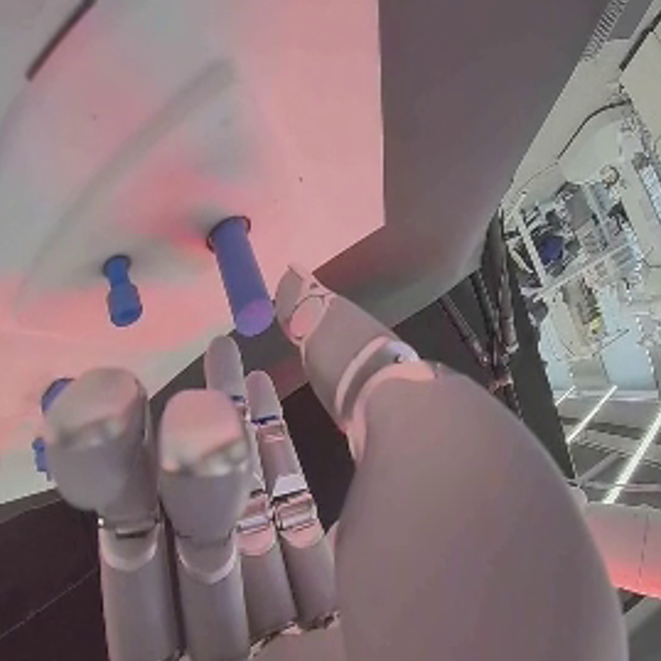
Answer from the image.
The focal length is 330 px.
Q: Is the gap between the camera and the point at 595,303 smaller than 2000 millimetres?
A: Nope.
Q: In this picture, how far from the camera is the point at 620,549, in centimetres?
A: Estimated at 26.5 centimetres.
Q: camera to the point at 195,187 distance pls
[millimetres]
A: Depth: 121 millimetres.
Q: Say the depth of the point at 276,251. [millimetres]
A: That's 194 millimetres.
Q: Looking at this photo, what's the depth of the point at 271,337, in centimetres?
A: 32.6 centimetres.
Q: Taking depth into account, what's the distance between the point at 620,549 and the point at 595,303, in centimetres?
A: It's about 376.1 centimetres.
